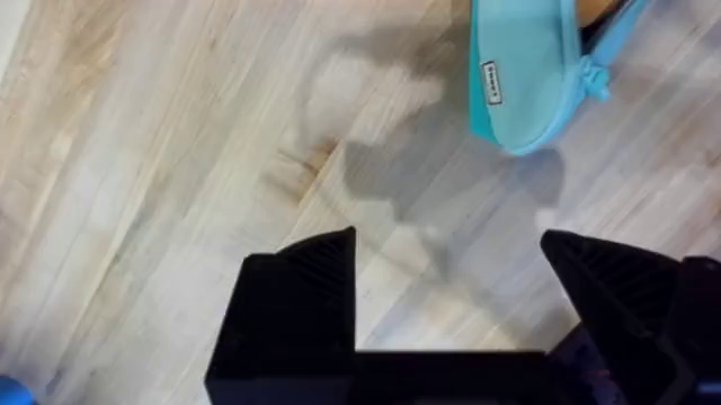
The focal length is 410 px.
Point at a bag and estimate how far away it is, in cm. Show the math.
Position in the image: (524, 79)
Edges: (469, 75), (607, 79)
Apparent size = sqrt((607 - 469)^2 + (79 - 75)^2) = 138 px
Physical size ≈ 10.3 cm
Depth = focal length * physical size / apparent size = 410 * 10.3 / 138 = 30.6 cm
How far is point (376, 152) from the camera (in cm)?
38.1
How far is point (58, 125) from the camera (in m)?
0.42
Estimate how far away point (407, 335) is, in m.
0.42
